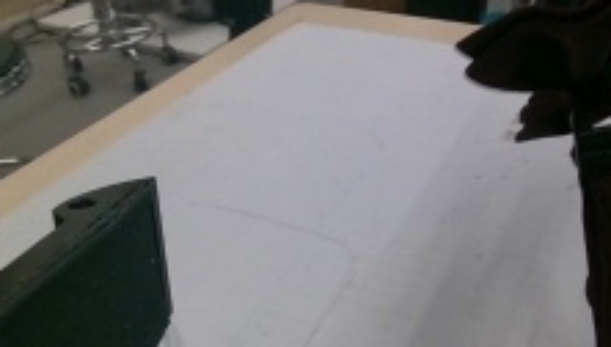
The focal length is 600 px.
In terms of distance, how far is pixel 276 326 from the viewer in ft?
1.065

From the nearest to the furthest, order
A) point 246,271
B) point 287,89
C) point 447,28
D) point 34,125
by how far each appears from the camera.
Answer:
point 246,271 < point 287,89 < point 447,28 < point 34,125

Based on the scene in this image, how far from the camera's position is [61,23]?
2572 millimetres

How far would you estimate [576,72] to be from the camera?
0.139m

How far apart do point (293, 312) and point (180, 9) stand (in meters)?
2.226

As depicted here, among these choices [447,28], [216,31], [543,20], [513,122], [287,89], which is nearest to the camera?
[543,20]

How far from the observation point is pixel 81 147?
534 millimetres

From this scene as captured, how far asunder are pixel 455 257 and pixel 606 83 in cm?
22.0

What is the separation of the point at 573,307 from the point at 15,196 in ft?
1.289

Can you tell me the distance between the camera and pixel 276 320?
0.328 meters

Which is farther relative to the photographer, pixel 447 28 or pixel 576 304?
pixel 447 28

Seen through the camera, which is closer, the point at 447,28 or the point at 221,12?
the point at 447,28

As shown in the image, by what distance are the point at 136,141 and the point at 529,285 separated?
324 millimetres

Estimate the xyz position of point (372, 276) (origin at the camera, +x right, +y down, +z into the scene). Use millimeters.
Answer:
(40, 60, 347)

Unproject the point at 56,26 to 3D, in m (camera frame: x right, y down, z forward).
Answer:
(-0.984, -0.591, 2.549)

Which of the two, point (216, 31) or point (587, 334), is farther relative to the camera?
point (216, 31)

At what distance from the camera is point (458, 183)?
414 mm

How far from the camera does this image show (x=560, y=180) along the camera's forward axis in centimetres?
40.5

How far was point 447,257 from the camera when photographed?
0.353 metres

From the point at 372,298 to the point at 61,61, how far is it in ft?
7.396

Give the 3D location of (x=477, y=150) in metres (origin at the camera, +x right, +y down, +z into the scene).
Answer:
(0.132, -0.018, 0.445)

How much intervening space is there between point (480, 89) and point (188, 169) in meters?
0.262

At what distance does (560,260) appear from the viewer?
341mm
